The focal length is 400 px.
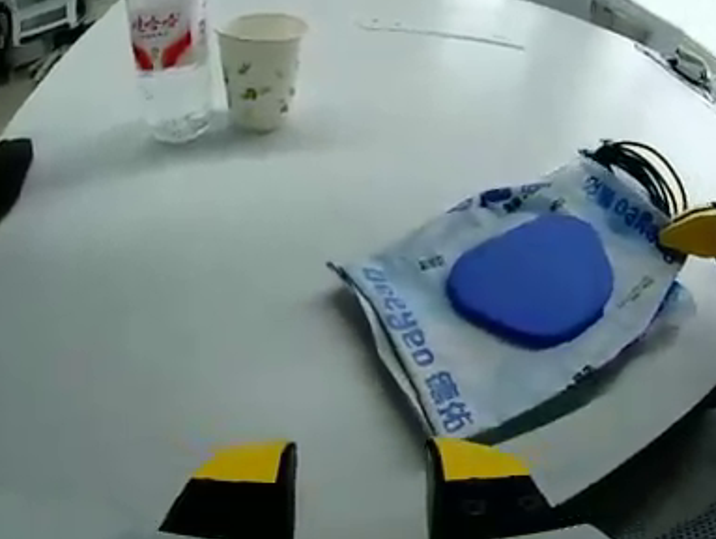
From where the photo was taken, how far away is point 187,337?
0.174 metres

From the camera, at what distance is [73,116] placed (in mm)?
286

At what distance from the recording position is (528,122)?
0.359 m

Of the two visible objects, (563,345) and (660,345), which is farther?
(660,345)

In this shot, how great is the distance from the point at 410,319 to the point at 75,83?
1.472 ft

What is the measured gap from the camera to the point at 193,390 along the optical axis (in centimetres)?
15.9

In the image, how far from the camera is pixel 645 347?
202 millimetres

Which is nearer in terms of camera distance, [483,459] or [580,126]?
[483,459]

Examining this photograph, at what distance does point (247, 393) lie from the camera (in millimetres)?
162

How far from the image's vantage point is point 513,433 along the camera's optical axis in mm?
163

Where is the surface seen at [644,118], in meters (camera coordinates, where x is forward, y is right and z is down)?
(0.472, 0.453, -0.239)

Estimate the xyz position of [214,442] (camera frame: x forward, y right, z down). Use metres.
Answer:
(0.146, -0.060, 0.072)

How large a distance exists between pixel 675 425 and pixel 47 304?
14.80 inches

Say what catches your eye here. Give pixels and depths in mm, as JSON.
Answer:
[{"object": "white round counter", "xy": [182, 292], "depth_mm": 189}]

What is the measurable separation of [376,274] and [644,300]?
0.163m

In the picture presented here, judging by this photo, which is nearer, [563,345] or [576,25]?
[563,345]

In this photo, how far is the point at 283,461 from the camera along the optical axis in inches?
3.45

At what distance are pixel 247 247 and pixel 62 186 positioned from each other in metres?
0.165
